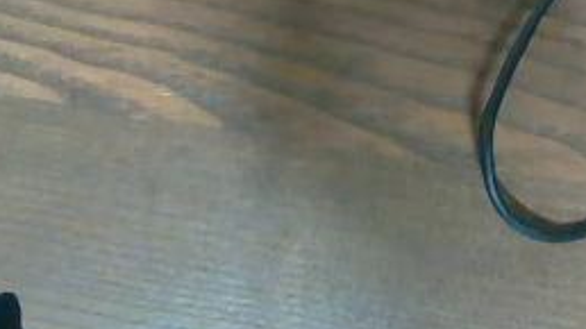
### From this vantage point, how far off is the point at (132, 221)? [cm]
28.2 centimeters

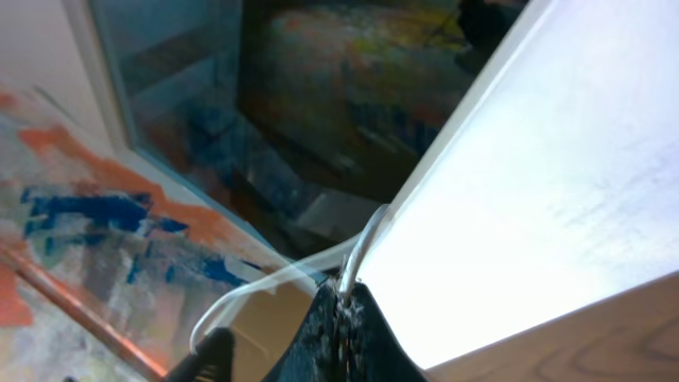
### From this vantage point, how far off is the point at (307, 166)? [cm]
146.6 centimeters

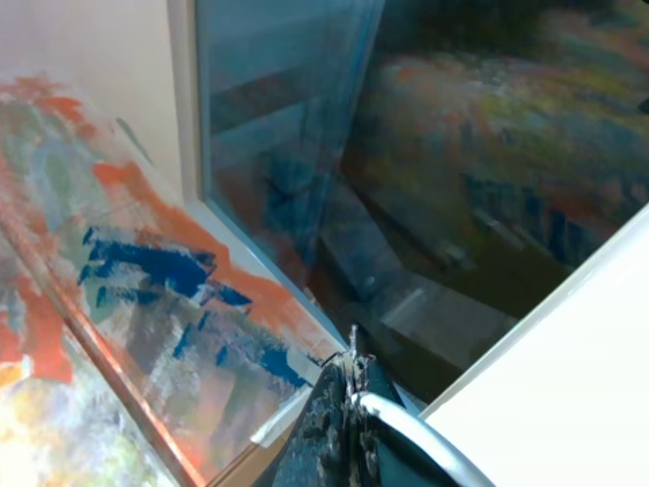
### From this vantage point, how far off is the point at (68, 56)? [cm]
166.1 centimeters

